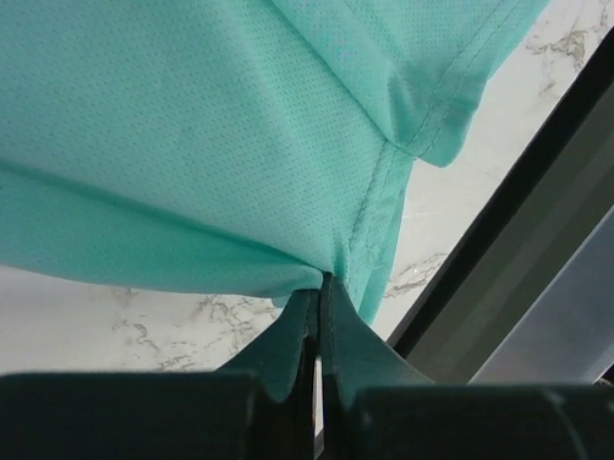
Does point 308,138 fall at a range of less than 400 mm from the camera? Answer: Yep
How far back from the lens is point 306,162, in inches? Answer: 6.2 in
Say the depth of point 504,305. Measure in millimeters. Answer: 351 mm
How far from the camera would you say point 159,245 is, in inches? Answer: 6.0 in
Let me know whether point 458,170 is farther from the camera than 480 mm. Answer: Nope
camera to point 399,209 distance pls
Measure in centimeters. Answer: 20.2 cm
